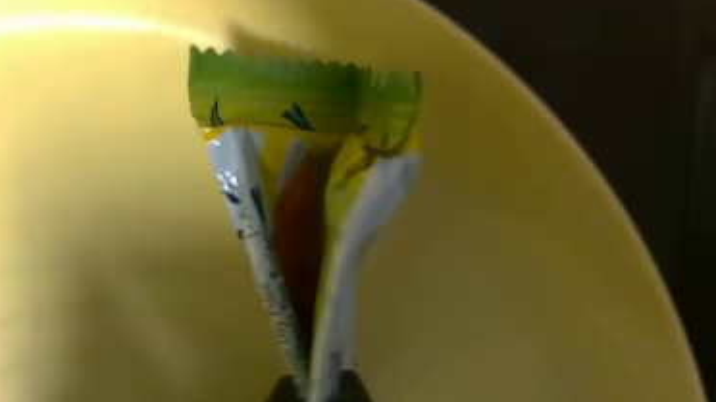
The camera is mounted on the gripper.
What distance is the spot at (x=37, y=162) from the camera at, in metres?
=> 0.089 m
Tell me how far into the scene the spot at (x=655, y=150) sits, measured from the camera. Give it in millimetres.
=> 123 mm
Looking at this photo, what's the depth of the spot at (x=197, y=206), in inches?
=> 3.8 in
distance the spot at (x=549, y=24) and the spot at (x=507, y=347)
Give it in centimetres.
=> 6.0 cm
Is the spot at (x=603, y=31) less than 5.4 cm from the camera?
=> no
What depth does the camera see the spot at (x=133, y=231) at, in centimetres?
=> 9.4 cm
